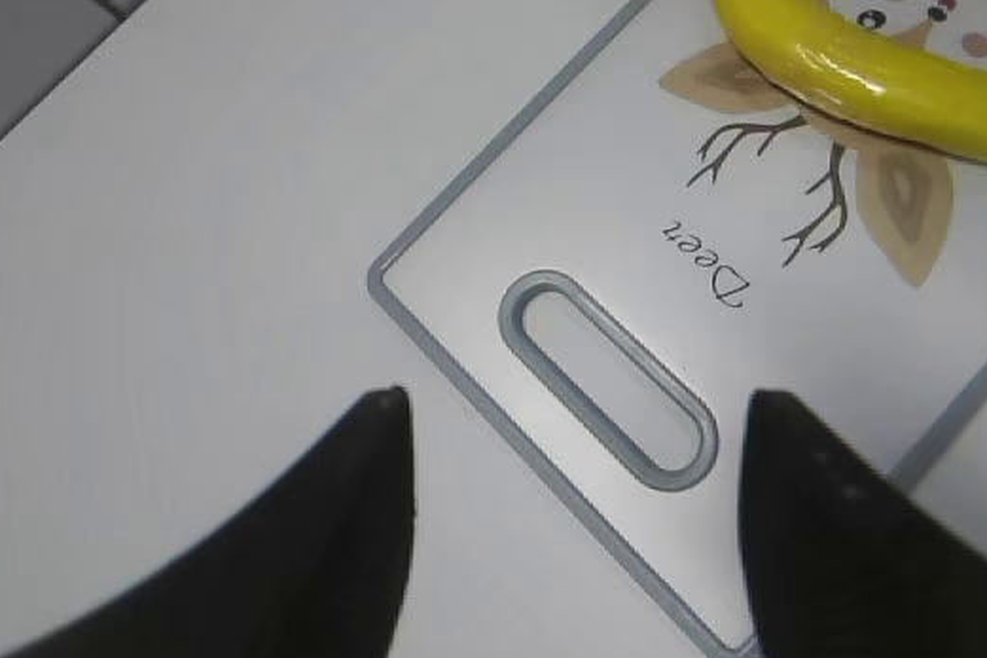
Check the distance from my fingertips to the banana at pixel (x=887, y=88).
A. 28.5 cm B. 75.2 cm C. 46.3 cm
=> A.
